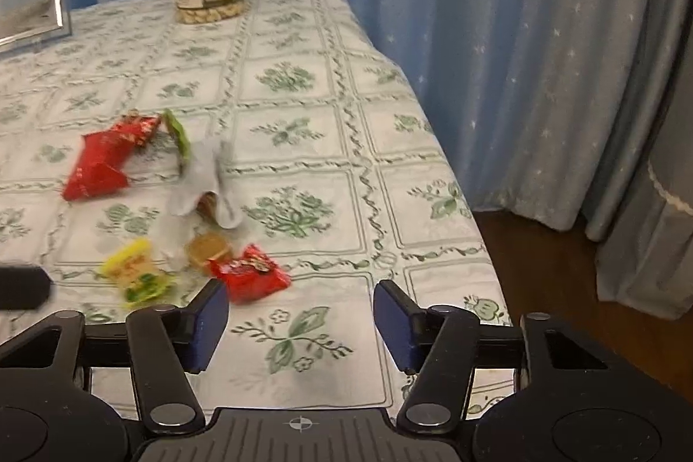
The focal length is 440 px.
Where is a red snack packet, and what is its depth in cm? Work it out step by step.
Location: (254, 276)
Endpoints: (242, 253), (259, 298)
Apparent span = sqrt((259 - 242)^2 + (298 - 253)^2) = 48 px
Real span: about 2.4 cm
Distance = focal length * real span / apparent span = 440 * 2.4 / 48 = 22.0 cm
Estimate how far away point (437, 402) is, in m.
0.06
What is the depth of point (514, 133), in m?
1.11
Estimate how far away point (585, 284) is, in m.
1.08
